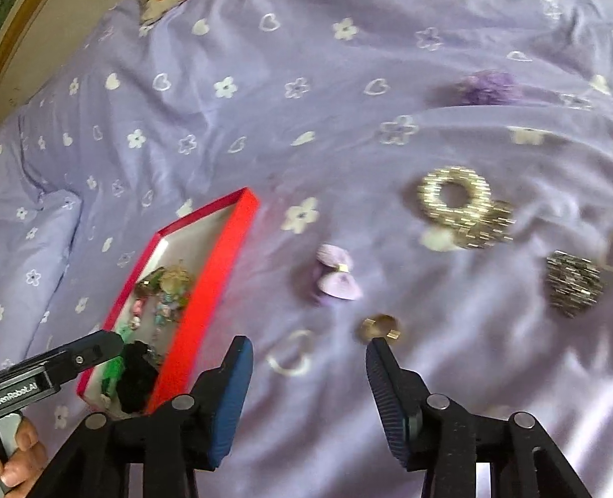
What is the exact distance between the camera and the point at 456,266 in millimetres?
189

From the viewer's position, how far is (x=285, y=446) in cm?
14.9

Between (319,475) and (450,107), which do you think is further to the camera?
(450,107)

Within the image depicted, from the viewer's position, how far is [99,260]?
0.552m

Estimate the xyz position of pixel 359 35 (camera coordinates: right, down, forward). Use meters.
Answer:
(0.089, -0.363, 0.422)

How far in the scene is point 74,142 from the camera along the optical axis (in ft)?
1.957

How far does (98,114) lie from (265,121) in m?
0.429

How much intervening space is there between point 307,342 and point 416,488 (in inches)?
4.85

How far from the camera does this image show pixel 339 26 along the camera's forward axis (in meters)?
0.426

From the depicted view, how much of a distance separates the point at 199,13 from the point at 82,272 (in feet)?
2.025

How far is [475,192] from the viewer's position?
0.688 ft

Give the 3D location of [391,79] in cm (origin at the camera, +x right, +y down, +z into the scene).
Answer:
(12.7, -25.7, 40.0)

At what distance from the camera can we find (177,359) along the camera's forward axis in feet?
0.730

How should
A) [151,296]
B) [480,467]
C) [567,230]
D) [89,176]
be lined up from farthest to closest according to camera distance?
[89,176]
[151,296]
[567,230]
[480,467]

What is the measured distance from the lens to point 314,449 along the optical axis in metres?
0.140

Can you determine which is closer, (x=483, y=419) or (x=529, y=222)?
(x=483, y=419)

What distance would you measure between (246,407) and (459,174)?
0.792 feet

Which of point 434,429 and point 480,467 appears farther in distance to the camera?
point 480,467

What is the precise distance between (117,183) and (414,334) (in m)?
0.728

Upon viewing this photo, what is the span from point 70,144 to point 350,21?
0.732 m

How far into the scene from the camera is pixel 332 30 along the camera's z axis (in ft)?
1.419

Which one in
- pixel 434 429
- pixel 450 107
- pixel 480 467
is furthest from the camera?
pixel 450 107

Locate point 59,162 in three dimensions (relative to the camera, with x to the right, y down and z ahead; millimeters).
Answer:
(-707, -261, 644)
